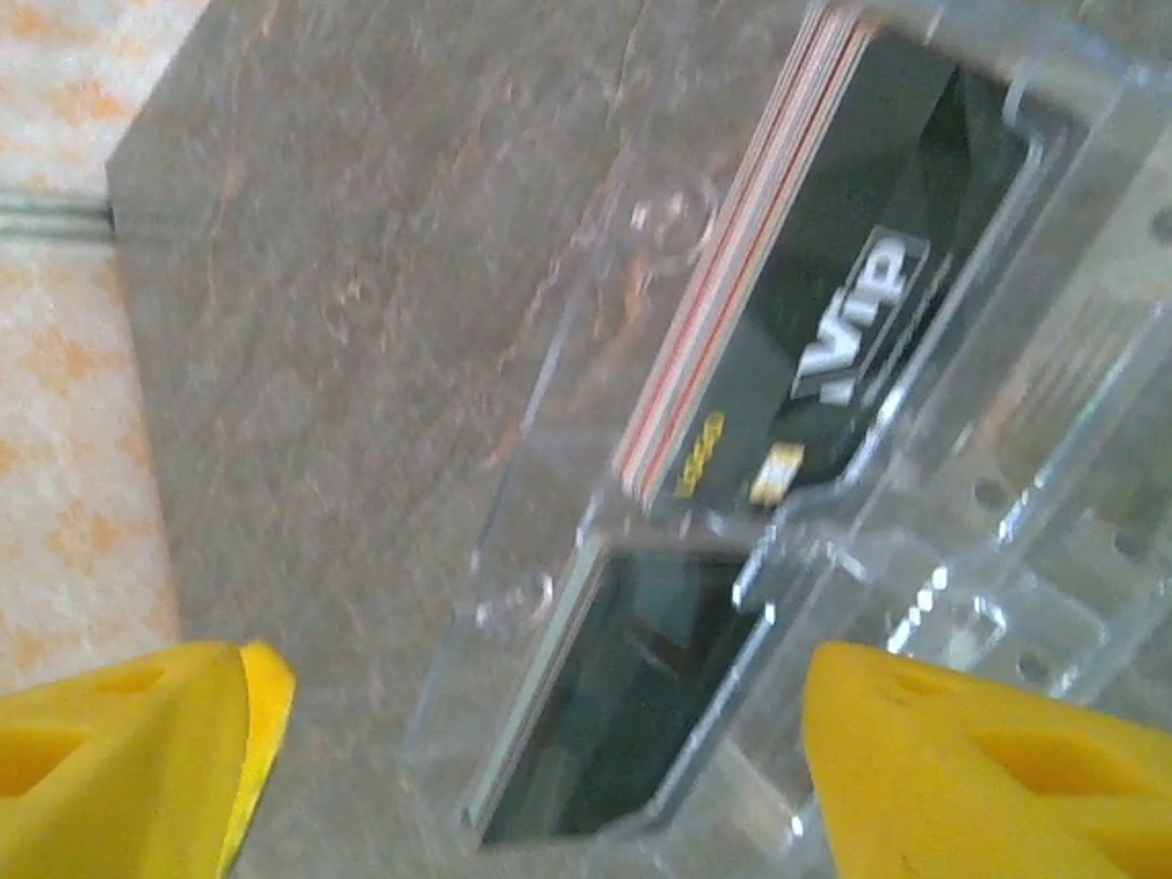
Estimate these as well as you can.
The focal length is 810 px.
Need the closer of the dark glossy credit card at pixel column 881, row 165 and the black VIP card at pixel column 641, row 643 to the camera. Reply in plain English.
The dark glossy credit card, I think.
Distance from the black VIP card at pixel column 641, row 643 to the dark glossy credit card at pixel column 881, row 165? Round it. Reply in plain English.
Approximately 10 cm.
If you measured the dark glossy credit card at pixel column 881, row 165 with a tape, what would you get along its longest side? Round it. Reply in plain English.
Roughly 8 cm at its longest.
